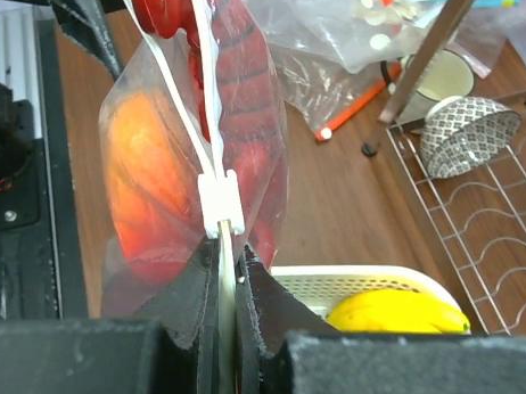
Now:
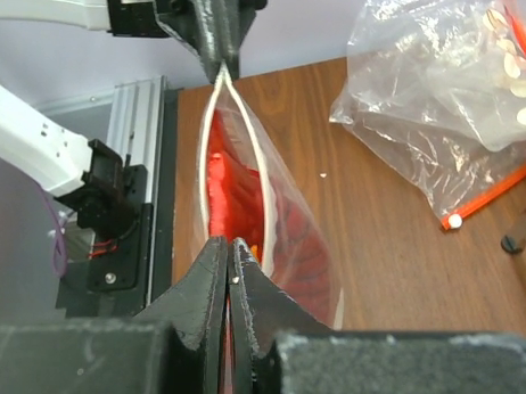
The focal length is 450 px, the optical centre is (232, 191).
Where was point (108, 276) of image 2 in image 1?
[8, 214]
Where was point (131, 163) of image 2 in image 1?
[14, 98]
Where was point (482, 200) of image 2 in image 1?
[345, 115]
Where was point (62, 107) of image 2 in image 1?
out of view
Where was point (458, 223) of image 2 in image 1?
[328, 135]
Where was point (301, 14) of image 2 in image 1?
out of view
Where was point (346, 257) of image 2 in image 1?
hidden
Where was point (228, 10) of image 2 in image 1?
moved
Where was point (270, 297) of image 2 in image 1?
on the gripper
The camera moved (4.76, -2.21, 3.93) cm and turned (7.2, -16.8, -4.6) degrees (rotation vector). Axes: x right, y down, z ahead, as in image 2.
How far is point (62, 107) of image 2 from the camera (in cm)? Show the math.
Match in image 1: out of view, so can't triangulate
Depth by eye ≈ 83.1 cm
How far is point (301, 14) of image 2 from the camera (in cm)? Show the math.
Match in image 1: out of view, so can't triangulate
Depth by eye ≈ 69.7 cm
